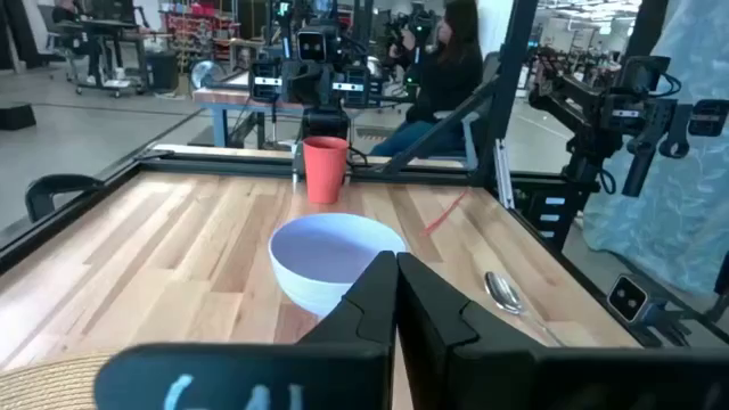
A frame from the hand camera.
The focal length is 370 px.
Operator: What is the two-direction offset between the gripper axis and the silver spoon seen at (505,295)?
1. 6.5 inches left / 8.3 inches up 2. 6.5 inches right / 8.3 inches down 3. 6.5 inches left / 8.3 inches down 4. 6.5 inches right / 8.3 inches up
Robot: 2
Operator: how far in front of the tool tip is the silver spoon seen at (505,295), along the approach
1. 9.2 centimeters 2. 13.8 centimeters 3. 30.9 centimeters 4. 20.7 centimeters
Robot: 3
